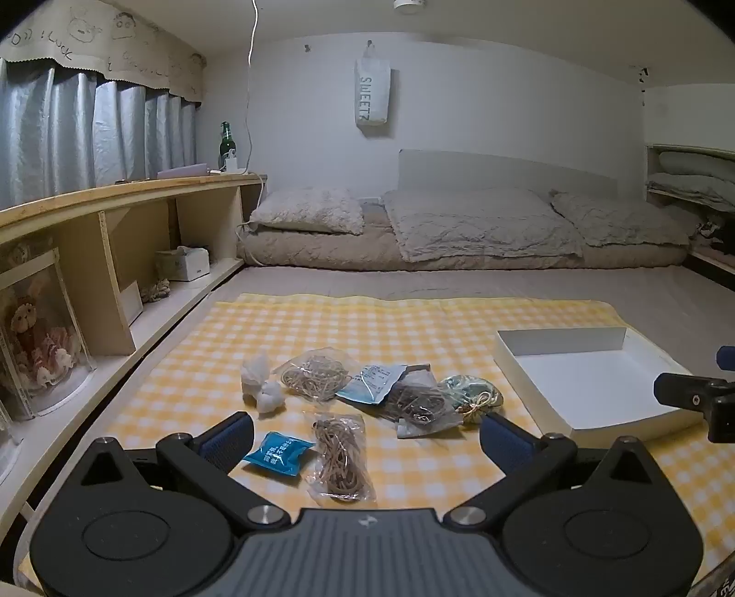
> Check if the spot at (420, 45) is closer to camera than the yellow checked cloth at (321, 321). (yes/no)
No
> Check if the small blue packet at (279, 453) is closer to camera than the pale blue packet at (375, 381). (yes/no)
Yes
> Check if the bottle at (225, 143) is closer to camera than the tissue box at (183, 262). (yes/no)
No
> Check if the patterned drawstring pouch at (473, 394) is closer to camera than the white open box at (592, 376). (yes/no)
Yes
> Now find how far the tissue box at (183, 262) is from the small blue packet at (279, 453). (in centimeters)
I get 73.5 centimeters.
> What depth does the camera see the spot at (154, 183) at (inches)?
That's 20.3 inches.
